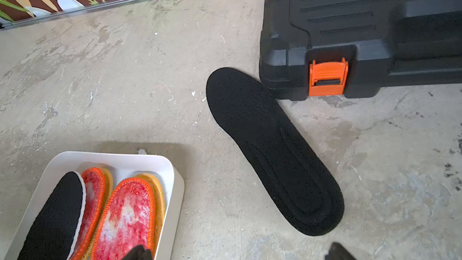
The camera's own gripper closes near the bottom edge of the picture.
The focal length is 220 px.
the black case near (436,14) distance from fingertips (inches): 10.3
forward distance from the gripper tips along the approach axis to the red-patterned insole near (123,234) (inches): 4.2
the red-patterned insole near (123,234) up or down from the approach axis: down
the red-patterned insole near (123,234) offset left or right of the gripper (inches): 5.0 to the left
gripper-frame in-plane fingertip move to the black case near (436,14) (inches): 7.3 to the right, 3.5 up
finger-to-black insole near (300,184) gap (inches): 6.1
